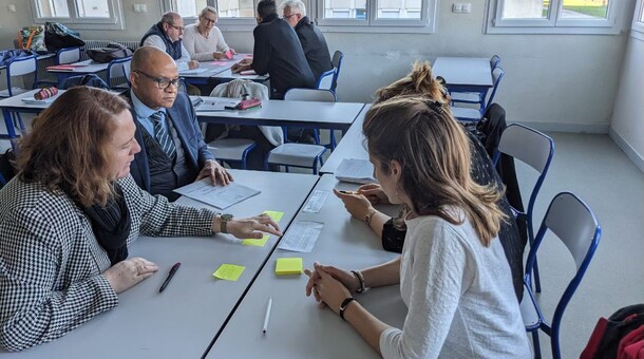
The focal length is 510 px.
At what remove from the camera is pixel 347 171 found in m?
2.17

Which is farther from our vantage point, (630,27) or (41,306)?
(630,27)

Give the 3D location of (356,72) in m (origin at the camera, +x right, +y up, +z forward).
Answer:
(0.40, 1.25, 5.89)

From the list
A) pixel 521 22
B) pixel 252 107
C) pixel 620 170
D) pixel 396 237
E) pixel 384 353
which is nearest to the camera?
pixel 384 353

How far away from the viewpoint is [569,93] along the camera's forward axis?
5.30 meters

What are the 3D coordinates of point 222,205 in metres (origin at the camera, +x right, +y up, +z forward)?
(-0.38, -0.10, 1.91)

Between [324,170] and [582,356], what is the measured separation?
128 centimetres

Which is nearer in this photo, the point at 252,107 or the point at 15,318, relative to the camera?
the point at 15,318

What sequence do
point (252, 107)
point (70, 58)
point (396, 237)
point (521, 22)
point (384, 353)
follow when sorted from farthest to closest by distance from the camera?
point (70, 58) → point (521, 22) → point (252, 107) → point (396, 237) → point (384, 353)

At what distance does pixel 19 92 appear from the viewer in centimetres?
532

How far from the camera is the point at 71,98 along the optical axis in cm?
128

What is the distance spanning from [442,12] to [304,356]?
4988 millimetres

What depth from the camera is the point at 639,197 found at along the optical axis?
144 inches

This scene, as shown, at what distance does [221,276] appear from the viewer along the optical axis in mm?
1429

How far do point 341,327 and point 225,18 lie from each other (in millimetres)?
5611

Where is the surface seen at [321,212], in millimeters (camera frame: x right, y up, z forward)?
(-2, -120, 1830)

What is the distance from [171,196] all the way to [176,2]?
4.88 m

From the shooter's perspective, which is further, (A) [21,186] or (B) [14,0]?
(B) [14,0]

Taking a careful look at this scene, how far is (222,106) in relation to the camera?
11.2ft

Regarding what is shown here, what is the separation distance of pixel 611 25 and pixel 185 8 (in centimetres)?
483

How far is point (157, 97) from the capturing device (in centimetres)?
220

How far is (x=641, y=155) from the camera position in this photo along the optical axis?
168 inches

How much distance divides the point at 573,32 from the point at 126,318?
5.23 metres
